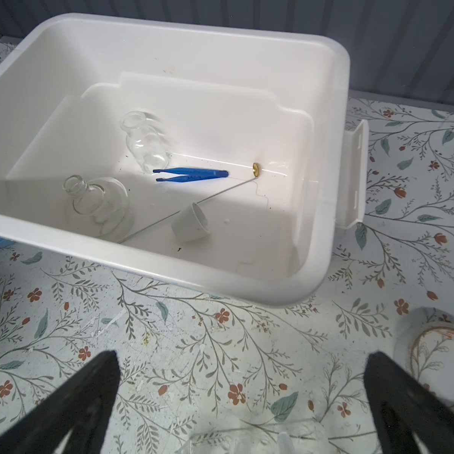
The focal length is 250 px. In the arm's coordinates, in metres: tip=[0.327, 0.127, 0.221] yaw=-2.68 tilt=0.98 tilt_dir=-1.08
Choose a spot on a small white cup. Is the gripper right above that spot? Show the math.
Small white cup: at (191, 227)
Spot straight below the gripper: (248, 370)
Offset right in the picture ≈ -0.068 m
Offset up in the picture ≈ 0.147 m
Picture right, in the arm's axes = (cos(yaw), sin(yaw)) = (cos(-2.68), sin(-2.68)) = (-0.895, -0.445)
Picture up, in the arm's axes = (-sin(yaw), cos(yaw)) = (0.445, -0.895)
Move = offset right × picture right + offset up × picture up = -0.068 × (-0.895, -0.445) + 0.147 × (0.445, -0.895) = (0.126, -0.101) m
Goal = tip + move = (0.327, 0.127) + (0.126, -0.101) = (0.453, 0.026) m
Length of the move = √(0.126² + (-0.101)²) = 0.161 m
Lined up (within 0.02 m)? 0.161 ≥ 0.02, so no
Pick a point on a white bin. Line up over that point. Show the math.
White bin: at (241, 93)
Spot straight below the gripper: (248, 370)
Offset right in the picture ≈ -0.001 m
Offset up in the picture ≈ 0.262 m
Picture right, in the arm's axes = (cos(yaw), sin(yaw)) = (cos(-2.68), sin(-2.68)) = (-0.895, -0.445)
Picture up, in the arm's axes = (-sin(yaw), cos(yaw)) = (0.445, -0.895)
Move = offset right × picture right + offset up × picture up = -0.001 × (-0.895, -0.445) + 0.262 × (0.445, -0.895) = (0.117, -0.234) m
Goal = tip + move = (0.327, 0.127) + (0.117, -0.234) = (0.444, -0.107) m
Length of the move = √(0.117² + (-0.234)²) = 0.262 m
Lined up already (within 0.02 m)? 0.262 ≥ 0.02, so no
